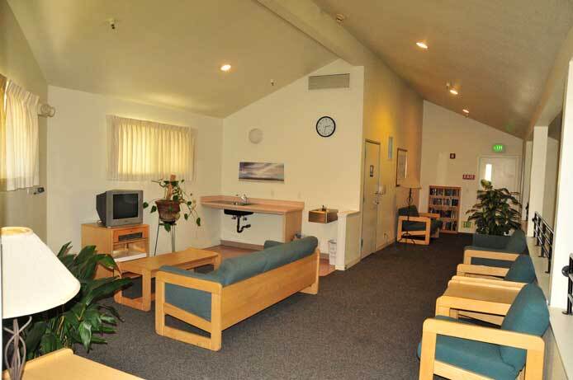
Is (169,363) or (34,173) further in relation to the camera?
(34,173)

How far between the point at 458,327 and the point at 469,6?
2432mm

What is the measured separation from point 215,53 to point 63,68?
5.95ft

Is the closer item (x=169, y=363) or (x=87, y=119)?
(x=169, y=363)

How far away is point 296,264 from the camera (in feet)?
14.5

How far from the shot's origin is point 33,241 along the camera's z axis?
1.34 metres

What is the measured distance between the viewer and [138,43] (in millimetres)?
4625

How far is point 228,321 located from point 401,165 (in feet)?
21.0

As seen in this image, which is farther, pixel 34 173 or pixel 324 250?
pixel 324 250

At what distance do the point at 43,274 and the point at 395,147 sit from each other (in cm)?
777

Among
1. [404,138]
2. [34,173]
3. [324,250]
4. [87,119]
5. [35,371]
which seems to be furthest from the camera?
[404,138]

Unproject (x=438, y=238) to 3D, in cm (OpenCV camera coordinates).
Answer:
(345, 111, 939)

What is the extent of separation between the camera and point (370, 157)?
7004 millimetres

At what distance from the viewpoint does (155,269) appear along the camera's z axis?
4.34 meters

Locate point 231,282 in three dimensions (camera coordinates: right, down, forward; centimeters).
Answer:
(-46, 77, 345)

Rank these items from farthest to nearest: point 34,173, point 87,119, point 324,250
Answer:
point 324,250 → point 87,119 → point 34,173

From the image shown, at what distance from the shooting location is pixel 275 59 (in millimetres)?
6219

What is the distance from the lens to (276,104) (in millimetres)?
7305

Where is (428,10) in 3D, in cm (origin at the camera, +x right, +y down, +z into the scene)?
(132, -167, 382)

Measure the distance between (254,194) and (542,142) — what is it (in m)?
4.54

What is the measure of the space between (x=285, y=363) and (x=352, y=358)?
56 centimetres

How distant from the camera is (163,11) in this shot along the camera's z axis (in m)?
4.19

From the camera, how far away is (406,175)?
9312 millimetres
